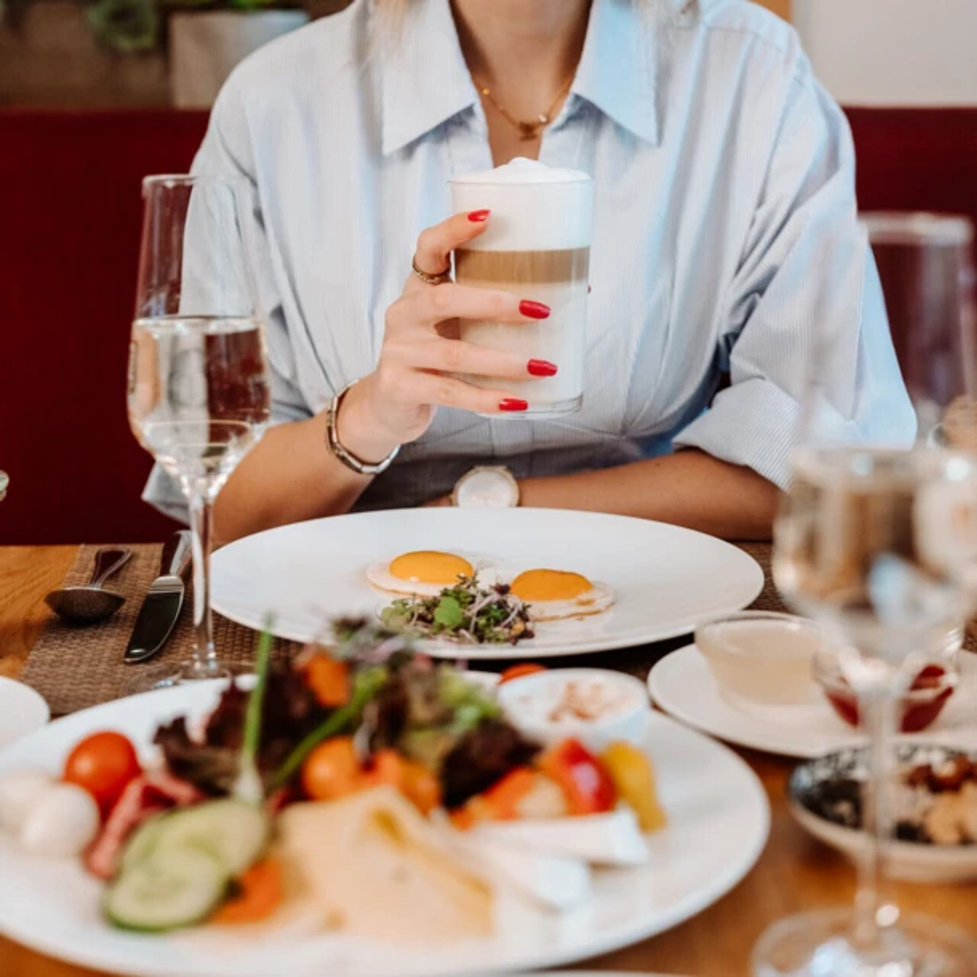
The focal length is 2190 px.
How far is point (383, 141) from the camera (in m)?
1.50
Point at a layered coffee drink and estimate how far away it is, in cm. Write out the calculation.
Position in the image: (532, 271)
Edges: (519, 159), (548, 415)
Size in the image = sqrt((548 - 519)^2 + (415 - 159)^2) = 258 px
Actual size: about 13.4 cm
Distance from the camera = focal length * actual size / size in the image = 2190 * 13.4 / 258 = 113.7 cm
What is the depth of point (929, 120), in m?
1.77
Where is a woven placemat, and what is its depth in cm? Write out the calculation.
Position in the image: (111, 678)
Edges: (34, 646), (969, 639)
Size in the image = sqrt((969 - 34)^2 + (646 - 639)^2) = 935 px
Actual size: about 45.2 cm
Distance from the camera = focal length * actual size / size in the image = 2190 * 45.2 / 935 = 105.9 cm
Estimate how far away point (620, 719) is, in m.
0.86
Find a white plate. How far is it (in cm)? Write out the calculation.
Position in the image: (511, 538)
Edges: (213, 567), (761, 577)
Size in the image = sqrt((761 - 213)^2 + (577 - 567)^2) = 548 px
Actual size: about 29.5 cm
Distance from the camera = focal length * actual size / size in the image = 2190 * 29.5 / 548 = 117.9 cm
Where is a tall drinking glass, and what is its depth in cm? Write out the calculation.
Position in the image: (196, 359)
Edges: (196, 176), (201, 676)
Size in the image = sqrt((201 - 196)^2 + (676 - 176)^2) = 500 px
Actual size: about 22.6 cm
Distance from the camera = focal length * actual size / size in the image = 2190 * 22.6 / 500 = 99.0 cm
